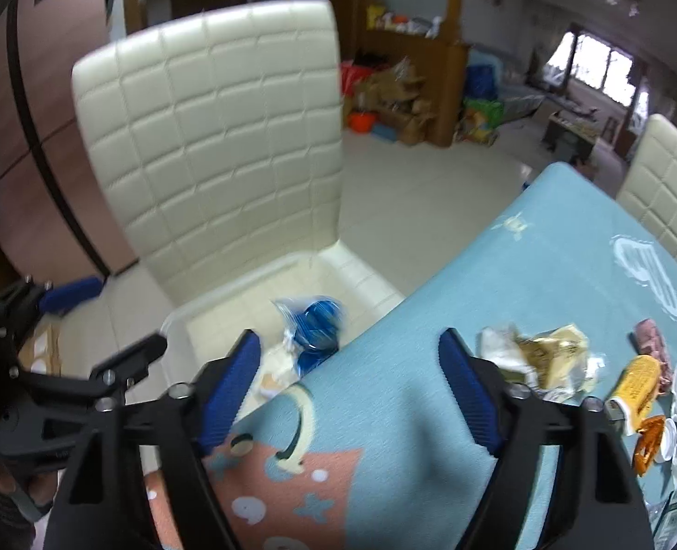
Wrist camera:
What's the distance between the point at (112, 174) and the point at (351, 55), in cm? 235.5 centimetres
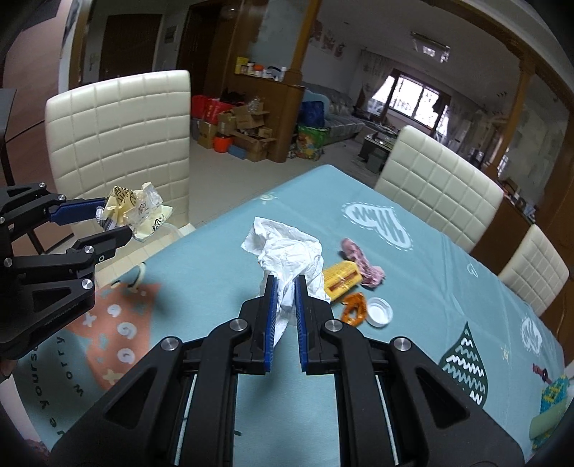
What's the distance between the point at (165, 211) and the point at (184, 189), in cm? 53.1 centimetres
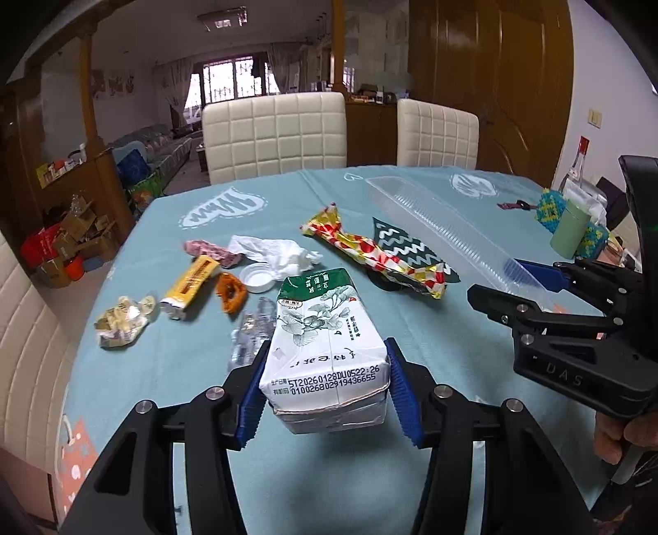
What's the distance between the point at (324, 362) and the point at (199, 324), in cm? 19.3 centimetres
